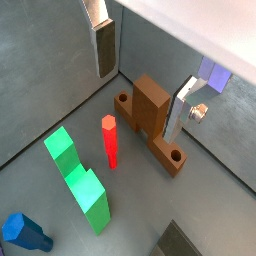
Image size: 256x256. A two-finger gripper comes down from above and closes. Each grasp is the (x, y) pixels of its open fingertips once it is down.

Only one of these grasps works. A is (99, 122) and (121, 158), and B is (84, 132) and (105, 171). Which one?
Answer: A

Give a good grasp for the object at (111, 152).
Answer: [[97, 140], [122, 135]]

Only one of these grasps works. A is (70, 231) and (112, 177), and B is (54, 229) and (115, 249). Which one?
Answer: A

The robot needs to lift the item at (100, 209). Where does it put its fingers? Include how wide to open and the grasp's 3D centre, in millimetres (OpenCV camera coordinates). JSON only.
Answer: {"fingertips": [[75, 219], [107, 183]], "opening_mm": 52, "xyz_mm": [-44, 72, 209]}

